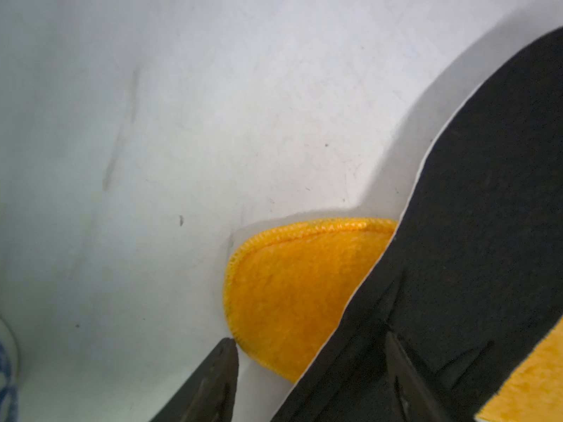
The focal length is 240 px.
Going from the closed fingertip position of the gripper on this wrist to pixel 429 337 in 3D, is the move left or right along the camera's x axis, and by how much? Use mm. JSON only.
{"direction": "right", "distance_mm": 47}

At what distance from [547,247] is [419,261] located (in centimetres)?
4.6

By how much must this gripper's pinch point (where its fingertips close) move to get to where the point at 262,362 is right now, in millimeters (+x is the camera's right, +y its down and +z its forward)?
(-17, 7, 3)

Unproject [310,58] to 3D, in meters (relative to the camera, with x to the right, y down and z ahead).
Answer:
(0.012, -0.054, 0.089)

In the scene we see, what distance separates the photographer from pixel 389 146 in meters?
0.09

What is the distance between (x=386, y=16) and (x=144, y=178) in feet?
0.36

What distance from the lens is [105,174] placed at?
94 millimetres

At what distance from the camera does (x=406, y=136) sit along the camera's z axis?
0.09m

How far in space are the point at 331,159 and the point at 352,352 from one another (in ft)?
0.23

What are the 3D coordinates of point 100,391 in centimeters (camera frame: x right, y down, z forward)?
(-7.3, 6.8, 10.3)

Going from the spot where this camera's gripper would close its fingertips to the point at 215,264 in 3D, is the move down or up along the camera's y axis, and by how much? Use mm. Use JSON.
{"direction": "up", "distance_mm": 31}

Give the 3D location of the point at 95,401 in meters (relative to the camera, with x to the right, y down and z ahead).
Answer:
(-0.074, 0.072, 0.104)

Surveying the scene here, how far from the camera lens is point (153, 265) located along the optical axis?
98 mm

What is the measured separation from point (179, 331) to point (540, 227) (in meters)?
0.14

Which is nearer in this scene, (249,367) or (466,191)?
(466,191)

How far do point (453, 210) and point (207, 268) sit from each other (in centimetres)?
9.7

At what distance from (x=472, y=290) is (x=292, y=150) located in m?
0.09

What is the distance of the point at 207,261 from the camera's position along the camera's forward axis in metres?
0.10

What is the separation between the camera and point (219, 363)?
0.269 feet

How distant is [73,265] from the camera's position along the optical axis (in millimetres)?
98

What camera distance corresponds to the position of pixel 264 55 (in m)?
0.09

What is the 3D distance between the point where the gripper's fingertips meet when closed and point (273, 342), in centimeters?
1.3

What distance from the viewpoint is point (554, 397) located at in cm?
8.8
